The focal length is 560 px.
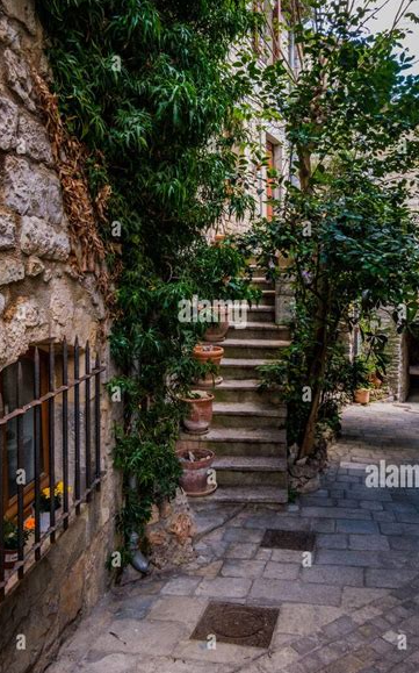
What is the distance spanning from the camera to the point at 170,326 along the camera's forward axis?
11.8 feet

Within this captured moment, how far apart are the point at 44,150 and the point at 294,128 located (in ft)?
13.0

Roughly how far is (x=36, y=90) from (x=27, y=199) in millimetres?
485

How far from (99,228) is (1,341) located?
3.75 ft

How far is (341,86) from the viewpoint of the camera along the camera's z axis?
5.76 meters

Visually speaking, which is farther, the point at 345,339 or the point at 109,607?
the point at 345,339

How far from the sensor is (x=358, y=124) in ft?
19.3

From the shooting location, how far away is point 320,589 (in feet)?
11.6

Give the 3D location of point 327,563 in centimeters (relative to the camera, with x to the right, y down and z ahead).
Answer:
(83, 159, 393)

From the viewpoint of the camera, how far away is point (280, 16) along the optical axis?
11.3m

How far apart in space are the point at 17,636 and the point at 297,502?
10.9 feet

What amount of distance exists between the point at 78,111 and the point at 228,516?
3.42 metres

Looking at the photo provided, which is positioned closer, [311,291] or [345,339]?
[311,291]

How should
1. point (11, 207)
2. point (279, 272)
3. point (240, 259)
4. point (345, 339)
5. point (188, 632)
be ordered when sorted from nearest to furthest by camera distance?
1. point (11, 207)
2. point (188, 632)
3. point (240, 259)
4. point (279, 272)
5. point (345, 339)

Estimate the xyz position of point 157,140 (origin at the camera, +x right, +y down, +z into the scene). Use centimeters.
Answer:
(-29, -107, 309)

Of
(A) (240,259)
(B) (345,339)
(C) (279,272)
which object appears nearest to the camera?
(A) (240,259)

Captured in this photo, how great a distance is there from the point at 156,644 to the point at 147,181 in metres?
2.46

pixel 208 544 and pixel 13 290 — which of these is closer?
pixel 13 290

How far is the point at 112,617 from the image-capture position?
317cm

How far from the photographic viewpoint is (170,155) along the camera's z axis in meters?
3.21

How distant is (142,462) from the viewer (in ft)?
11.4

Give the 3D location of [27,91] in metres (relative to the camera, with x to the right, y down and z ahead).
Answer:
(-0.74, -1.00, 2.31)

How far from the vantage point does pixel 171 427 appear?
12.2 ft
